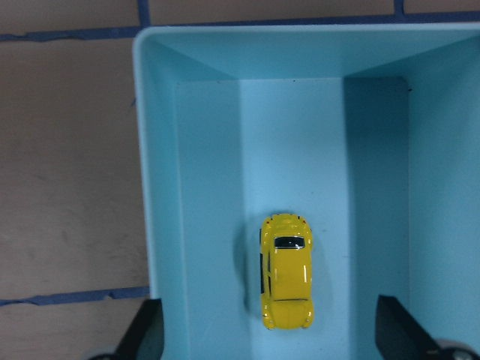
Next target the yellow beetle car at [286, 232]: what gripper-frame move gets the fingertips there? In m, please. Round it. Just the number. Use signs: + is right and up and forward. +0.02, +0.00, +0.13
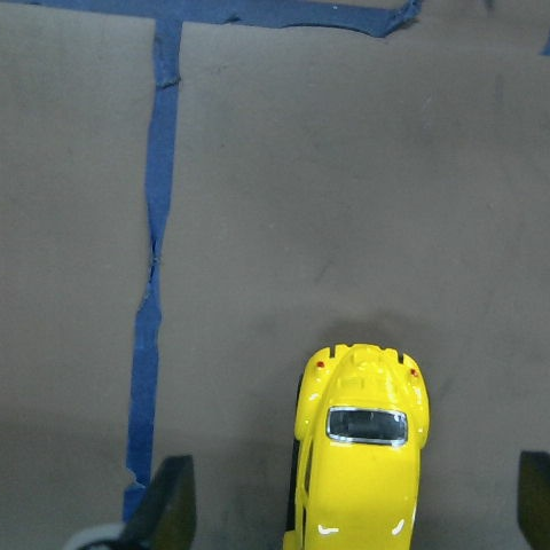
Next target the yellow beetle car: what gripper-frame move gets the fingertips there? In m, please. Round it. Just the number. Count right and up and forward as positive. +0.00, +0.01, +0.01
